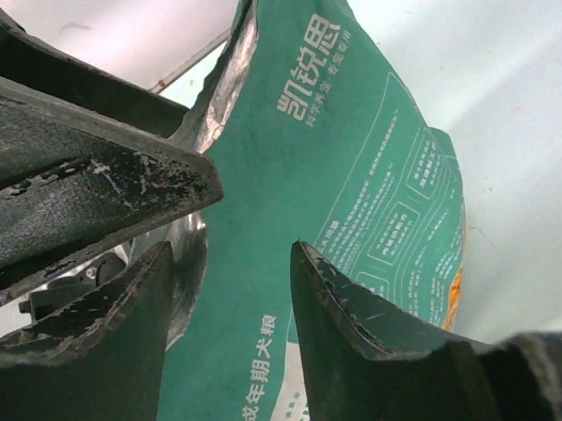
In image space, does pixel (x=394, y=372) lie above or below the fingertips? In the photo, pixel (x=394, y=372) is below the fingertips.
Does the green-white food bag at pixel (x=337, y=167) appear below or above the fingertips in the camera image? The green-white food bag at pixel (x=337, y=167) appears above the fingertips in the camera image.
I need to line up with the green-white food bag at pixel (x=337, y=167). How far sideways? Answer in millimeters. Probably 42mm right.
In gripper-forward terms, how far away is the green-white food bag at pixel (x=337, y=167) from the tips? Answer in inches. About 1.7in along the axis.
